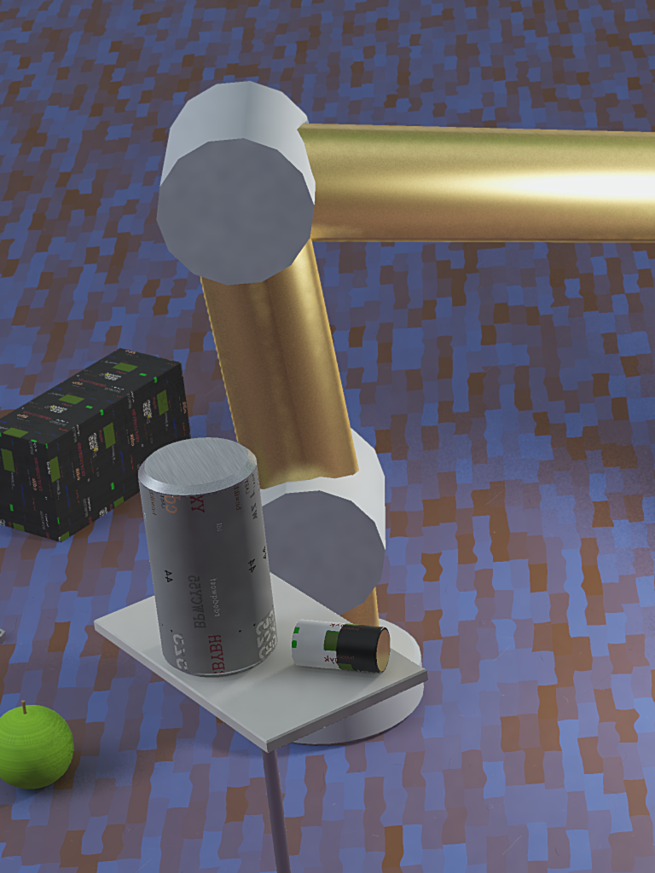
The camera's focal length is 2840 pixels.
Q1. What is the distance between the camera and the can near <208, 556> (meters)? No need to be exact. Just the number.
A1. 1.6

Q2. Guess how far the battery near <341, 646> is from the lens. I need it in meters. No need to be exact. Just the number.
A2. 1.6

Q3. How far does the camera sit from the box near <88, 442> (meters)? No need to be exact. Just the number.
A3. 2.4

Q4. Say whether the spot at <417, 656> is located less than 1m from the camera that shot this. Reply YES or NO.
A4. NO

Q5. please estimate depth for the spot at <305, 567>
I need it in meters. No need to be exact. Just the number.
A5. 2.0

